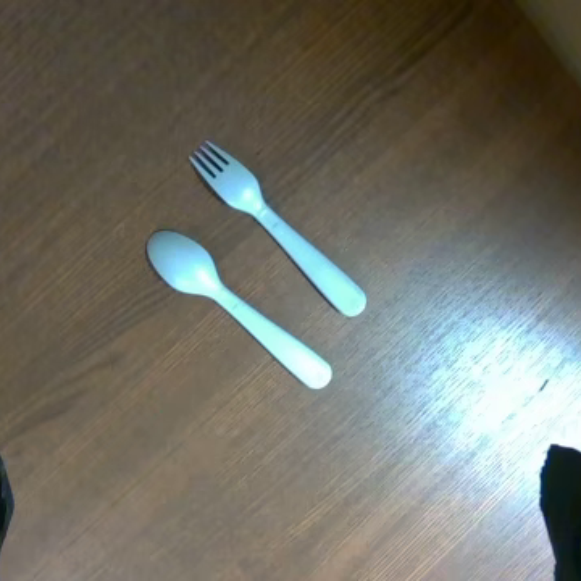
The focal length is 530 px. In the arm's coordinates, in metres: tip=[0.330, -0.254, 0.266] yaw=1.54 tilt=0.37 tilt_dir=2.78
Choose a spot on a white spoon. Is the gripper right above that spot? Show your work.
White spoon: at (181, 260)
Where the gripper would land: (215, 309)
Error right in the image ≈ -0.023 m
Error up in the image ≈ 0.034 m
Image right, in the arm's axes = (cos(yaw), sin(yaw)) = (cos(1.54), sin(1.54)) = (0.031, 1.000)
Image up, in the arm's axes = (-sin(yaw), cos(yaw)) = (-1.000, 0.031)
Move = error right × image right + error up × image up = -0.023 × (0.031, 1.000) + 0.034 × (-1.000, 0.031) = (-0.035, -0.022) m
Target = tip + move = (0.330, -0.254) + (-0.035, -0.022) = (0.295, -0.276) m
Length of the move = √((-0.035)² + (-0.022)²) = 0.041 m
Lined up (within 0.02 m)? 0.041 ≥ 0.02, so no
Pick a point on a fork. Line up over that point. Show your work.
Fork: at (225, 175)
Where the gripper would land: (215, 309)
Error right in the image ≈ 0.006 m
Error up in the image ≈ 0.091 m
Image right, in the arm's axes = (cos(yaw), sin(yaw)) = (cos(1.54), sin(1.54)) = (0.031, 1.000)
Image up, in the arm's axes = (-sin(yaw), cos(yaw)) = (-1.000, 0.031)
Move = error right × image right + error up × image up = 0.006 × (0.031, 1.000) + 0.091 × (-1.000, 0.031) = (-0.091, 0.009) m
Target = tip + move = (0.330, -0.254) + (-0.091, 0.009) = (0.239, -0.245) m
Length of the move = √((-0.091)² + 0.009²) = 0.091 m
Already lined up (within 0.02 m)? 0.091 ≥ 0.02, so no
